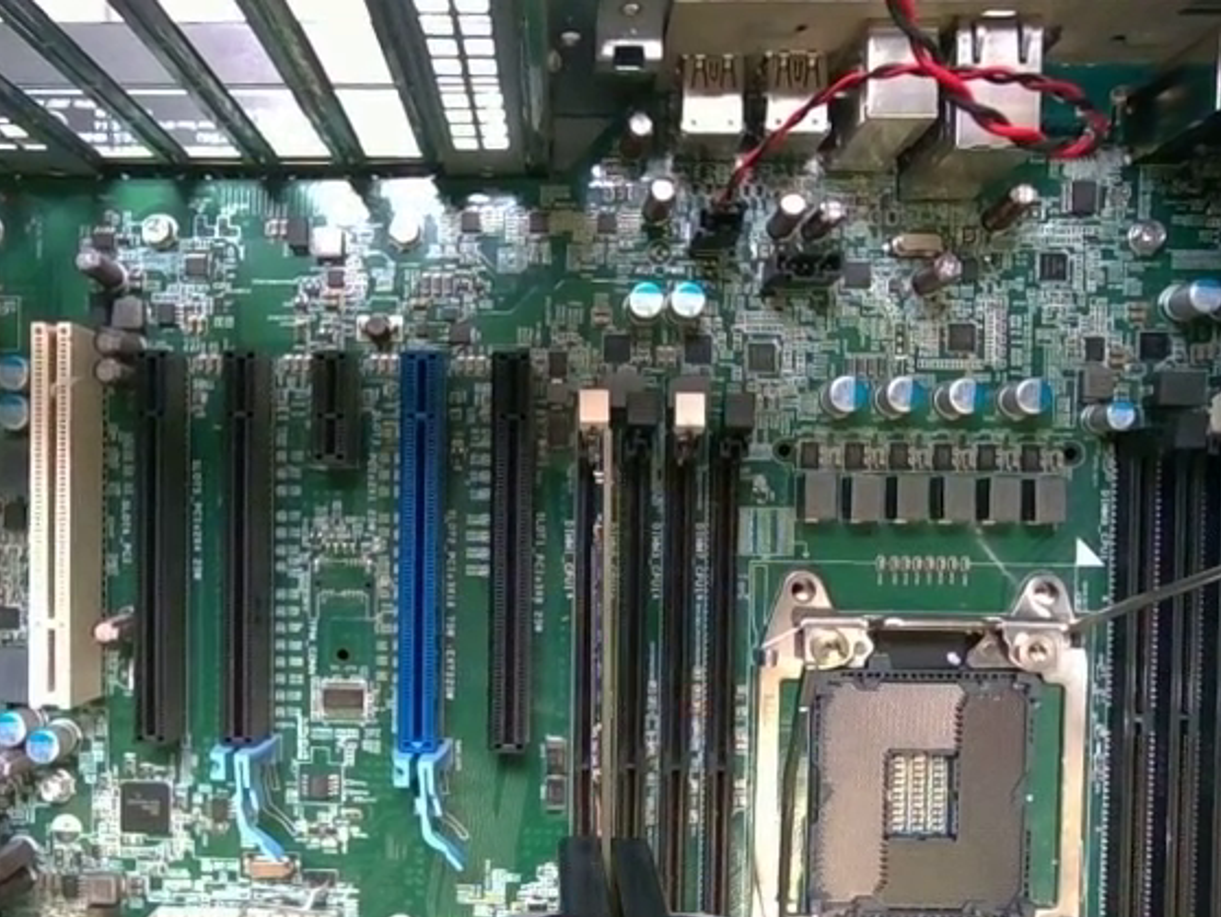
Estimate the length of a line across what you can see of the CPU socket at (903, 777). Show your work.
Real span ≈ 7.8 cm
Edges: (758, 775), (1088, 780)
Span in pixels = √((1088 − 758)² + (780 − 775)²) = 330 px
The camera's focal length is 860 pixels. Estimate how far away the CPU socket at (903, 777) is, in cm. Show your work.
Depth = focal length × real span / span in pixels = 860 × 7.8 / 330 = 20.3 cm
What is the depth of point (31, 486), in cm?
19.0
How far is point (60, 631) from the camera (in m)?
0.190
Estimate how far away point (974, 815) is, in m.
0.199
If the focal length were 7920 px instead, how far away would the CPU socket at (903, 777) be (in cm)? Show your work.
Depth = focal length × real span / span in pixels = 7920 × 7.8 / 330 = 187.2 cm
